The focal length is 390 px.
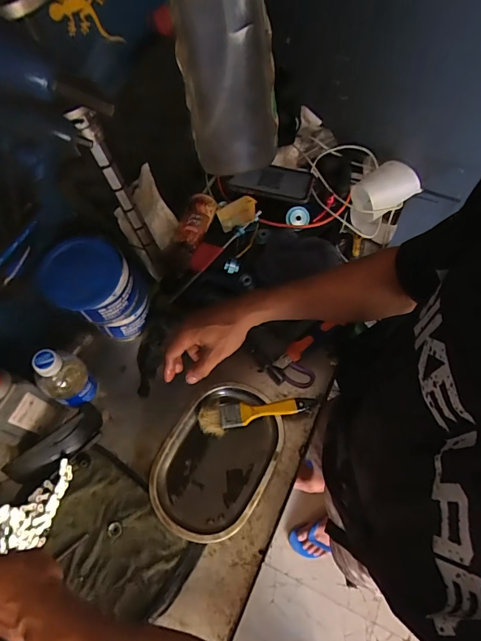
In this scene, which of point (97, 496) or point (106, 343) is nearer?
point (97, 496)

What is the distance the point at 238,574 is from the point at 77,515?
0.786 feet

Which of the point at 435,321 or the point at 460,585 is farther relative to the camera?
the point at 435,321

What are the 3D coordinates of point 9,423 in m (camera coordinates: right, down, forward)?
(-0.292, 0.130, 0.492)

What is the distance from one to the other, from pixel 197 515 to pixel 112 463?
0.756 meters

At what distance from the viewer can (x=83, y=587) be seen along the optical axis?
0.514m

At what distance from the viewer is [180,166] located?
2.051 feet

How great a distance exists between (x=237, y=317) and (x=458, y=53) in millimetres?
604

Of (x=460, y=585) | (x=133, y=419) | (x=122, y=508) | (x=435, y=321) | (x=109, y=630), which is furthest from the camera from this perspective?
(x=133, y=419)

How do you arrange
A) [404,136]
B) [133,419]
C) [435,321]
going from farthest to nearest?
[404,136], [133,419], [435,321]

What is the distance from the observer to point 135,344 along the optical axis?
0.664 metres

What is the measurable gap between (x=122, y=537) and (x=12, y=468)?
0.608ft

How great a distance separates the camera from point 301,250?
0.616m

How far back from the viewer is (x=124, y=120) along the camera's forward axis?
1.700 feet

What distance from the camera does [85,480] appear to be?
1.847 ft

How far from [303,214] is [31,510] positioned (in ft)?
2.013

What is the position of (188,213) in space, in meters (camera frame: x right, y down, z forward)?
(-0.091, -0.186, 0.677)

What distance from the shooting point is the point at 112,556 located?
53.5 cm

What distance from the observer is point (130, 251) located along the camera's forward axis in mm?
599

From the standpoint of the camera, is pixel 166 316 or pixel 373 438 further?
pixel 166 316

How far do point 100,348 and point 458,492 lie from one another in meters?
0.562

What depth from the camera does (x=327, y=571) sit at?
1240mm

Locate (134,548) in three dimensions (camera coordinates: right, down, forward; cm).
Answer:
(-14.6, 31.4, 53.6)
